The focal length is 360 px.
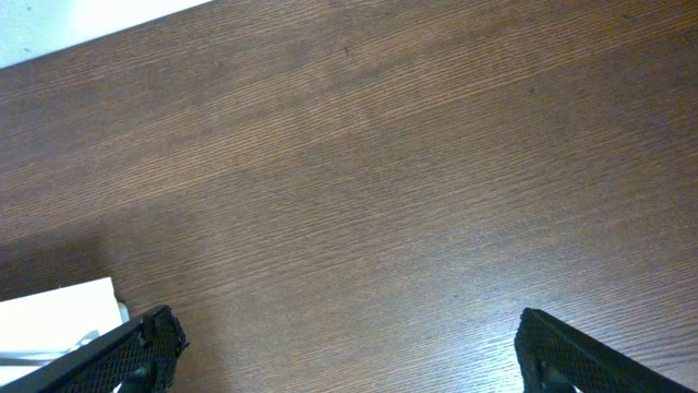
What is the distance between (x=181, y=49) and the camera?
315 mm

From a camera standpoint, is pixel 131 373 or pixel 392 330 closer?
pixel 131 373

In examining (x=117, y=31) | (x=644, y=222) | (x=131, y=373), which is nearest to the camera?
(x=131, y=373)

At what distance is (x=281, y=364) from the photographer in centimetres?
30.5

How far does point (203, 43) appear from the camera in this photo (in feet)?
1.030

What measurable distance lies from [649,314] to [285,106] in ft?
1.155

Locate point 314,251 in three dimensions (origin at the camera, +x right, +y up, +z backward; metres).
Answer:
(-0.027, -0.049, -0.305)

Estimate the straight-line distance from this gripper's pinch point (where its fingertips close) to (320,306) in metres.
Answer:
0.219

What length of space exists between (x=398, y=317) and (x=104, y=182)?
28.7 cm

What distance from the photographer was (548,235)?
0.970 ft

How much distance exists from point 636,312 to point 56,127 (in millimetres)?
530

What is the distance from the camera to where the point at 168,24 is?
31.6 centimetres

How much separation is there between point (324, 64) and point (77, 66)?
0.741 ft

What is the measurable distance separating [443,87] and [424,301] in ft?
0.601

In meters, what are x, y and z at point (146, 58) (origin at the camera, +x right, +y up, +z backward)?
(-0.179, 0.123, -0.316)

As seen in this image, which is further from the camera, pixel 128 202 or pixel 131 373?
pixel 128 202

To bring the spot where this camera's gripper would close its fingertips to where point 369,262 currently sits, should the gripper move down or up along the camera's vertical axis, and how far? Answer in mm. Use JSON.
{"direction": "down", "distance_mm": 23}

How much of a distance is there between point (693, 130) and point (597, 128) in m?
0.077

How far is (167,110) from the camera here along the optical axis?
314mm

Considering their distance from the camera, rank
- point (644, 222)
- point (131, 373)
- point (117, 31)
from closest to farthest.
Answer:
point (131, 373)
point (644, 222)
point (117, 31)

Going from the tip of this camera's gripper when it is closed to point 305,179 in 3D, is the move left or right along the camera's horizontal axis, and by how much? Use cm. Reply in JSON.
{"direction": "left", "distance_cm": 3.4}

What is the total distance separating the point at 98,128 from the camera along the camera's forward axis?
0.317m

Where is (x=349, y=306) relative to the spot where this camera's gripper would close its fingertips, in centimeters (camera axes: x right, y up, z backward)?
(0.3, -6.0, -20.8)

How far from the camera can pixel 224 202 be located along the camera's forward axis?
1.018 feet

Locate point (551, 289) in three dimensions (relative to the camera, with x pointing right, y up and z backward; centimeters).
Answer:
(17.2, -7.9, -29.4)

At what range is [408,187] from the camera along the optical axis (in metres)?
0.303
